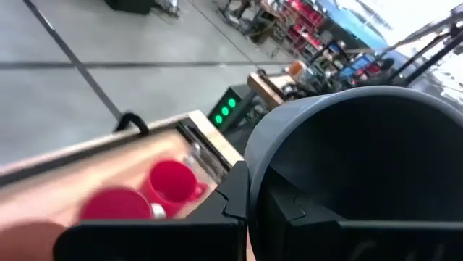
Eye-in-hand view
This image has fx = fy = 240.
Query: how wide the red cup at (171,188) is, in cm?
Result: 8.4 centimetres
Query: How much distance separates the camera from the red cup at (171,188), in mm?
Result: 424 millimetres
